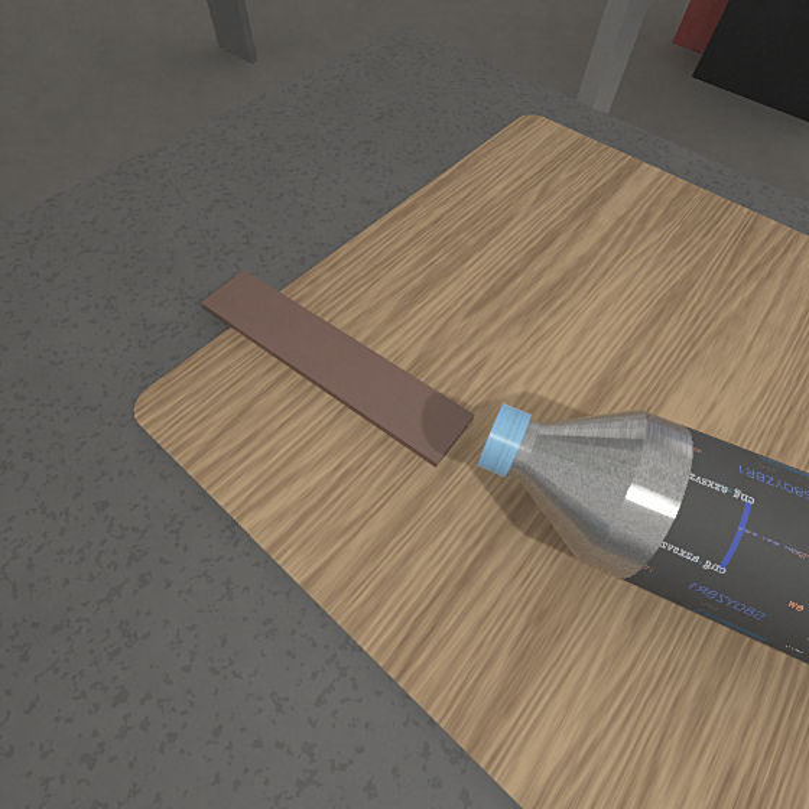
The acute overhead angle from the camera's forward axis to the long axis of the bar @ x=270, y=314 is 56 deg.
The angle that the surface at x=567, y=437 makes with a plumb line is 58 deg.
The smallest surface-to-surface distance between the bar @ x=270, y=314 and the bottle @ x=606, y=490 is 2.1cm.
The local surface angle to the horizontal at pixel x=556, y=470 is 48 deg.
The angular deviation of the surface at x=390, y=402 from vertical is 90 deg.
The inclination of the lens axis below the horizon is 59 deg.
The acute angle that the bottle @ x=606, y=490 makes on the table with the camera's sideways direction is 25 deg.
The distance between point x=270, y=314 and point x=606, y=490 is 20.5cm.
